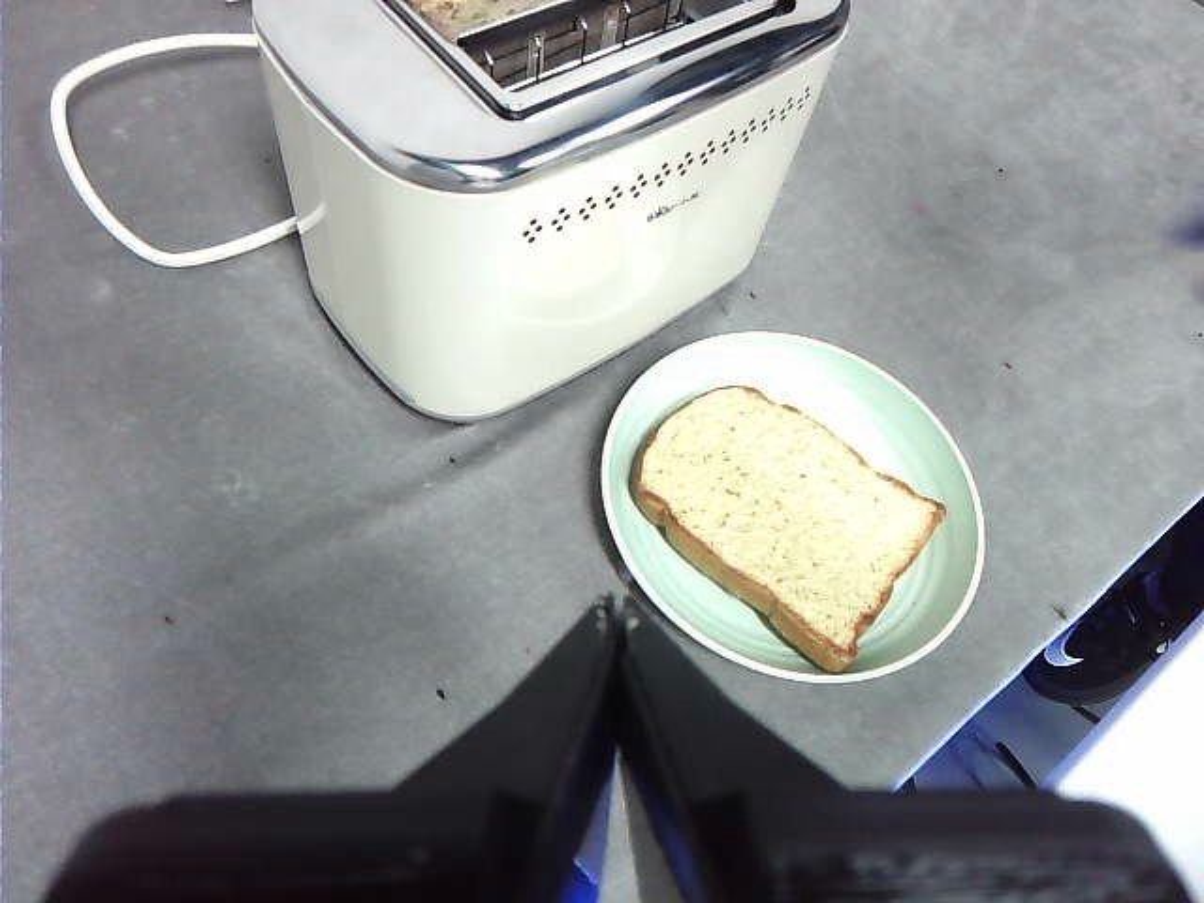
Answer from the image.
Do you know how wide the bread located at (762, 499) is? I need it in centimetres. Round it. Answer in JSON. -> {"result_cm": 14}
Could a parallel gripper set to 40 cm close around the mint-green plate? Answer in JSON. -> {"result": true}
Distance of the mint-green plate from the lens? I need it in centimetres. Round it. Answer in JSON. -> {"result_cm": 49}
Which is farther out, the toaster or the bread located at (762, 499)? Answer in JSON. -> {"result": "bread"}
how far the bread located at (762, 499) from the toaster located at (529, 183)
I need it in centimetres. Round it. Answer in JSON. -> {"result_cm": 20}
